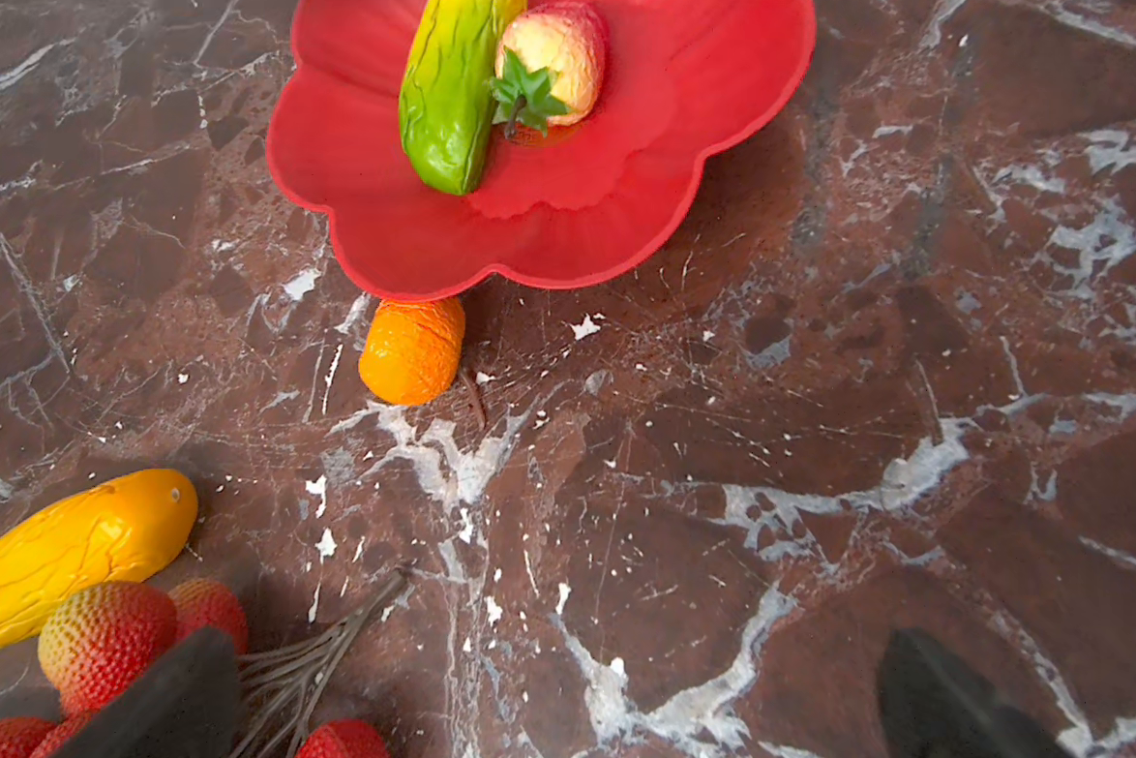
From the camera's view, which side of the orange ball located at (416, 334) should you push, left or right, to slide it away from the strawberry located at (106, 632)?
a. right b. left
b
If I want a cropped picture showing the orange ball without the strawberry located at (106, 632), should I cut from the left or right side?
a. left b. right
a
